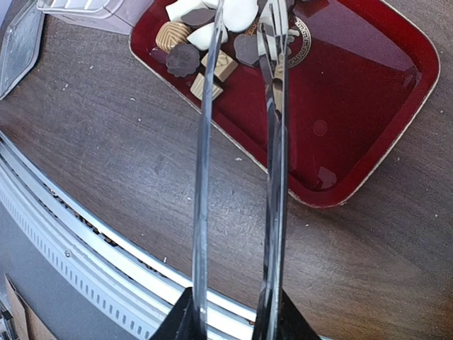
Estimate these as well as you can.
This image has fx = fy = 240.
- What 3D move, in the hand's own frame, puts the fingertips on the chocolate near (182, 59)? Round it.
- left: 4 centimeters, up: 10 centimeters, forward: 13 centimeters
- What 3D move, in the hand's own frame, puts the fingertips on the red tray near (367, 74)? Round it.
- right: 10 centimeters, up: 9 centimeters, forward: 11 centimeters
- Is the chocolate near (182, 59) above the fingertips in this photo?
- yes
